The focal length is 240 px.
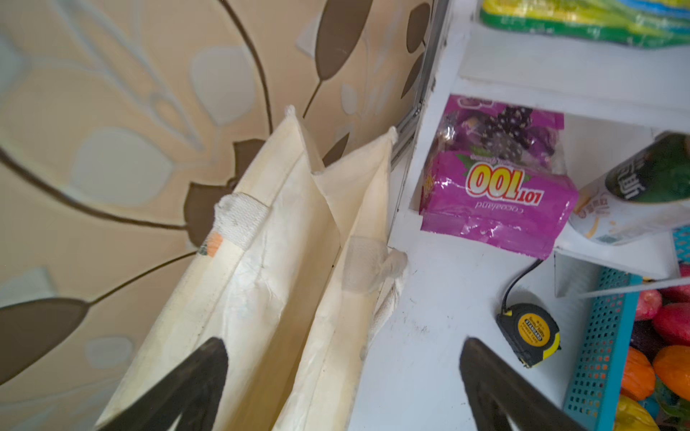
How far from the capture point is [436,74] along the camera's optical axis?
0.142 metres

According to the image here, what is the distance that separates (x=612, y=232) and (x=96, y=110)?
1.444 feet

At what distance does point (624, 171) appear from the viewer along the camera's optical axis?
22.0 centimetres

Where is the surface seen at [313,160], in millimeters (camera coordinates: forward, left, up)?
(200, 25, 42)

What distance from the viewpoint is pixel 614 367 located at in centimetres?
28.3

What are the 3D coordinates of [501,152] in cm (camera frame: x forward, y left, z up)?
(23.8, -15.6, 5.8)

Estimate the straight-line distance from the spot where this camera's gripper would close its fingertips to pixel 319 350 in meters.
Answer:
0.098

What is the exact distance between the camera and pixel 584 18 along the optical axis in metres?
0.131

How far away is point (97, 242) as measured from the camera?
19.1cm

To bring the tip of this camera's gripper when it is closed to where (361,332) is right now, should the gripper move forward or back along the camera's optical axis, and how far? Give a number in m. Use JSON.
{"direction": "forward", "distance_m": 0.065}

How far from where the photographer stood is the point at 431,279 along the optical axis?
42.0 centimetres

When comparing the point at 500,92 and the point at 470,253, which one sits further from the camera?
the point at 470,253

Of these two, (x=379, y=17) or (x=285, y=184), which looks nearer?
(x=285, y=184)

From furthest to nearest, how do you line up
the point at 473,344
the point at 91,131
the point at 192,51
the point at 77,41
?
the point at 192,51 → the point at 91,131 → the point at 77,41 → the point at 473,344

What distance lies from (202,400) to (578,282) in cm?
54.4

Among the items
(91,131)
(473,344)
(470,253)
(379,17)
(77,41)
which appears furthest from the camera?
(470,253)

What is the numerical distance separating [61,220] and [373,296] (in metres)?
0.219

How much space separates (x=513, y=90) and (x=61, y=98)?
0.258m

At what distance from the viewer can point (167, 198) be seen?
0.717 ft

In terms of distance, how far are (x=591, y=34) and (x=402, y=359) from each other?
395 mm

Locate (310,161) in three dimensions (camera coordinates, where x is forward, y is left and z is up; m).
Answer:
(0.191, 0.026, 0.039)

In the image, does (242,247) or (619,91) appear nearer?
(619,91)

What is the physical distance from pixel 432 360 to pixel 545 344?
0.158 m

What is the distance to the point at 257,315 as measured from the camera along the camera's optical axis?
21.7 centimetres

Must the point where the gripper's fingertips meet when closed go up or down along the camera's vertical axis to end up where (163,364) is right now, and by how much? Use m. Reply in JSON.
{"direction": "down", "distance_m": 0.049}

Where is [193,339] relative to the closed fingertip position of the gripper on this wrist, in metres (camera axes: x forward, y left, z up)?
(0.089, 0.114, -0.038)

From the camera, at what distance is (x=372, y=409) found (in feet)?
1.172
